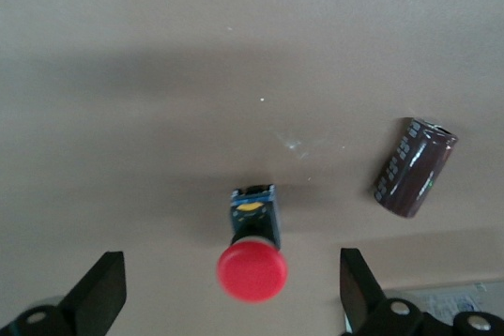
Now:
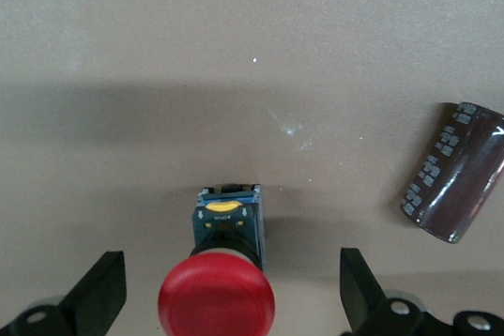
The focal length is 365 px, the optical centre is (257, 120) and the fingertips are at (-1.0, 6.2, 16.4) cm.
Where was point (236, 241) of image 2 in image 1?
[261, 229]
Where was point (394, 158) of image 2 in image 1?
[369, 158]
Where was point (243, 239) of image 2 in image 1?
[265, 226]
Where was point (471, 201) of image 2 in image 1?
[419, 190]
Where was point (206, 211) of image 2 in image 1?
[238, 211]
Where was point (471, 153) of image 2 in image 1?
[417, 158]
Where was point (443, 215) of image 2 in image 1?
[401, 201]
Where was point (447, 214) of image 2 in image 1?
[404, 200]
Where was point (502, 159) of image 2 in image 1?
[438, 161]
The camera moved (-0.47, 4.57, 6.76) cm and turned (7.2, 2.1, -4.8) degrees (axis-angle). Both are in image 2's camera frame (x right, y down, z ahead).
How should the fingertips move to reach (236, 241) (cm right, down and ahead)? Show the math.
In image 1: (261, 229)
Lens distortion: small
Without the rotation = (261, 229) rotated by (-7.2, -2.1, 4.8) degrees = (236, 281)
Shift in y = 281 - 241 = 40 px
Pixels from centre = 281 - 120 = 161 px
Depth = (focal length * move down - pixels from centre * move ahead) / shift = (365 * 4.57 - 161 * 6.76) / 40 = (1668.05 - 1088.36) / 40 = 579.69 / 40 = 14.5 cm
Right of the camera = (x - centre x) * depth / focal length = (236 - 257) * 14.5 / 365 = -0.8 cm
Down from the camera = (y - centre y) * depth / focal length = (241 - 120) * 14.5 / 365 = 4.8 cm
From the fingertips = (right, down, depth) - fingertips = (-0.8, 4.8, 14.5) - (-1.0, 6.2, 16.4) = (0.2, -1.4, -1.9) cm
Would closing now pinch that exact spot? maybe
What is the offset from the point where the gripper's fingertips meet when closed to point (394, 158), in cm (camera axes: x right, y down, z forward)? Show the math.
In image 1: (369, 158)
Lens distortion: small
Without the rotation = (369, 158) rotated by (-7.2, -2.1, 4.8) degrees = (351, 213)
Shift in y = 213 - 158 = 55 px
Pixels from centre = 213 - 120 = 93 px
Depth = (focal length * move down - pixels from centre * move ahead) / shift = (365 * 4.57 - 93 * 6.76) / 55 = (1668.05 - 628.68) / 55 = 1039.37 / 55 = 18.9 cm
Right of the camera = (x - centre x) * depth / focal length = (394 - 257) * 18.9 / 365 = 7.1 cm
Down from the camera = (y - centre y) * depth / focal length = (158 - 120) * 18.9 / 365 = 2.0 cm
From the fingertips = (right, down, depth) - fingertips = (7.1, 2.0, 18.9) - (-1.0, 6.2, 16.4) = (8.1, -4.2, 2.5) cm
Would closing now pinch that exact spot? no
